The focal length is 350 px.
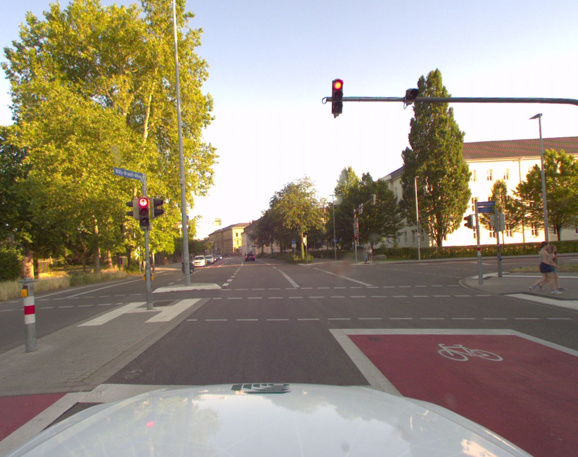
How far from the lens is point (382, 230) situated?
1779 inches

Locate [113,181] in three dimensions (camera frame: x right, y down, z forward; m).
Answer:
(-13.94, -3.69, 27.03)

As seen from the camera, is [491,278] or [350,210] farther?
[350,210]

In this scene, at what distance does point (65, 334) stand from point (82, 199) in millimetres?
24626

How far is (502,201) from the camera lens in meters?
44.5

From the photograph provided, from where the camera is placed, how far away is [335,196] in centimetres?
5573

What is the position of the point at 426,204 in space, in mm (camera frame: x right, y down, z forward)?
(14938, -2473, 41015)

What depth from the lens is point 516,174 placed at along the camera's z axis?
5544cm

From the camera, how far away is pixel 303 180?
1751 inches

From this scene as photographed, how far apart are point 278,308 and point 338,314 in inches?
72.8

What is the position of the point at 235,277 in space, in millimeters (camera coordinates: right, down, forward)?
(-3448, 3058, 21693)

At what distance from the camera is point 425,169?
40.8m

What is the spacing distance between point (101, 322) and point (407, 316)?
7.23m

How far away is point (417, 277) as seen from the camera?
64.4 feet

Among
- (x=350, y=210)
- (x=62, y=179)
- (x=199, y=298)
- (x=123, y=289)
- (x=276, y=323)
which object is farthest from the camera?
(x=350, y=210)

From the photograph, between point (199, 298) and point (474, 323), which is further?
point (199, 298)

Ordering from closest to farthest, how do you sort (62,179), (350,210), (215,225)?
(62,179) → (215,225) → (350,210)

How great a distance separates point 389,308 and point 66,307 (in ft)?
34.5

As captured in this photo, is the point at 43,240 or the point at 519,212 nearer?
the point at 519,212

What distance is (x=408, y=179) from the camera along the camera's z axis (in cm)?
4475

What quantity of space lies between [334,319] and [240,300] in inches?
159

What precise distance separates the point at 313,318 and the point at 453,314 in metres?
3.39

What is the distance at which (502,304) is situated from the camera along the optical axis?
414 inches
